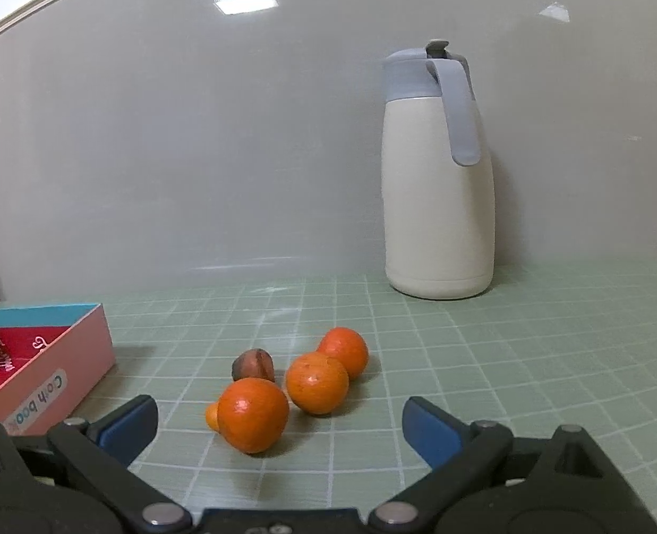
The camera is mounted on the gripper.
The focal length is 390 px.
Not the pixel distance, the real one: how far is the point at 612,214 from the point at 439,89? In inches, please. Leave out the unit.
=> 14.4
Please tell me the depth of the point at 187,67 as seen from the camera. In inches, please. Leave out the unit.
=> 18.8
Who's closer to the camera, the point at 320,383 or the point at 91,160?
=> point at 320,383
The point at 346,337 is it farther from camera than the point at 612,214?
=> no
